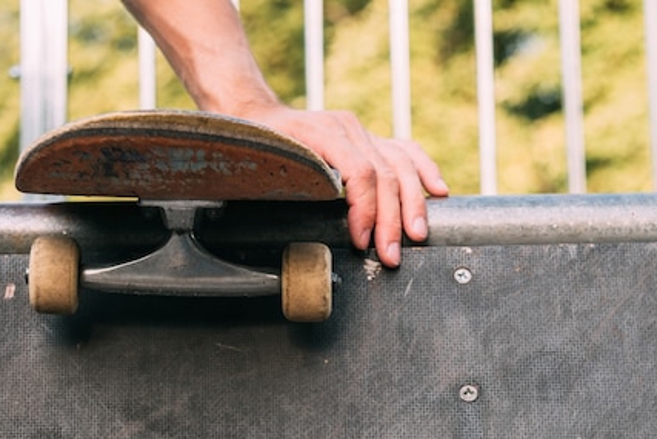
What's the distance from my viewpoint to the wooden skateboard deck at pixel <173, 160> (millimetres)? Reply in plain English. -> From the viewpoint of this photo, the wooden skateboard deck at pixel <173, 160> is 1214 mm away.
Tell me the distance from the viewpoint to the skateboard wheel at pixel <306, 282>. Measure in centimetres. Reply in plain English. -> The camera sees the skateboard wheel at pixel <306, 282> at a depth of 128.5 cm.
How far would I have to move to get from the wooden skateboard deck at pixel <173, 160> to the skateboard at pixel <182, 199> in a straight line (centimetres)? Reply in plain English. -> The skateboard at pixel <182, 199> lies at a distance from the wooden skateboard deck at pixel <173, 160> of about 6.0 cm.
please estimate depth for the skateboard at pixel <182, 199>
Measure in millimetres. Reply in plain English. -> The skateboard at pixel <182, 199> lies at roughly 1270 mm from the camera.
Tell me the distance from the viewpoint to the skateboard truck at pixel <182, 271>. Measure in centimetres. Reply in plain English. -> The estimated depth of the skateboard truck at pixel <182, 271> from the camera is 128.5 cm.
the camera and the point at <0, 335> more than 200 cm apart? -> no
